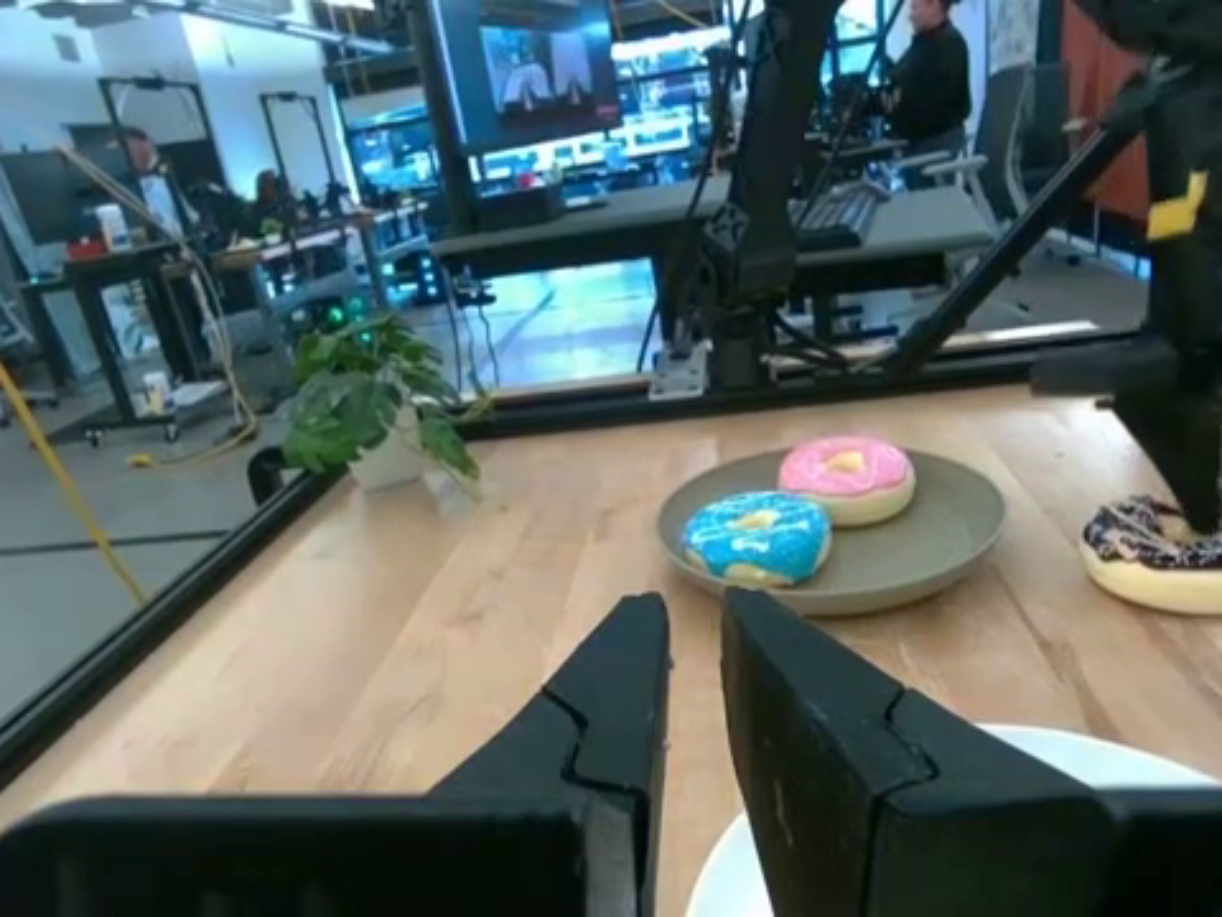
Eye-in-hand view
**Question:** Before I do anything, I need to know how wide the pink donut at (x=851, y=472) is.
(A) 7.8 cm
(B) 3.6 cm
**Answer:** (A)

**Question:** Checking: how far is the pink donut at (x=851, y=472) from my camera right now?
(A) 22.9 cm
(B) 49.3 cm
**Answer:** (B)

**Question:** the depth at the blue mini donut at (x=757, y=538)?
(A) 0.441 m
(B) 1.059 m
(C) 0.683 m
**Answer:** (A)

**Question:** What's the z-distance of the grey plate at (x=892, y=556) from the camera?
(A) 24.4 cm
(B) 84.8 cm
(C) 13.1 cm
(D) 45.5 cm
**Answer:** (D)

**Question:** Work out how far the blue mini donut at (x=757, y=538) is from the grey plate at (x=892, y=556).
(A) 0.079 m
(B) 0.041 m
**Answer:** (A)

